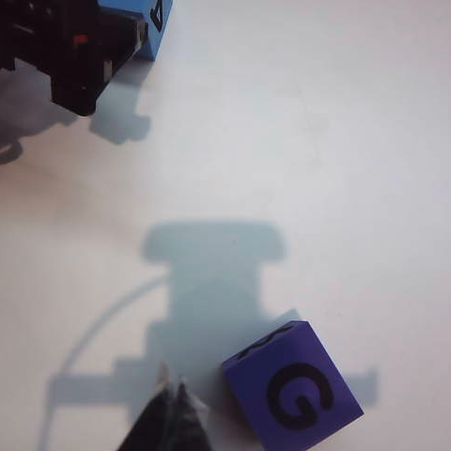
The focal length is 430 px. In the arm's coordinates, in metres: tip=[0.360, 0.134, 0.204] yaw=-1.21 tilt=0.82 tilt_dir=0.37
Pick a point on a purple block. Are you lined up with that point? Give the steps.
Purple block: at (296, 399)
Spot straight below the gripper: (204, 360)
Gap right in the image ≈ 0.047 m
Gap up in the image ≈ -0.016 m
Image right, in the arm's axes = (cos(yaw), sin(yaw)) = (cos(-1.21), sin(-1.21)) = (0.353, -0.936)
Image up, in the arm's axes = (-sin(yaw), cos(yaw)) = (0.936, 0.353)
Move = gap right × image right + gap up × image up = 0.047 × (0.353, -0.936) + (-0.016) × (0.936, 0.353) = (0.002, -0.050) m
Goal = tip + move = (0.360, 0.134) + (0.002, -0.050) = (0.362, 0.084) m
Length of the move = √(0.002² + (-0.050)²) = 0.050 m
Lined up (within 0.02 m)? 0.050 ≥ 0.02, so no
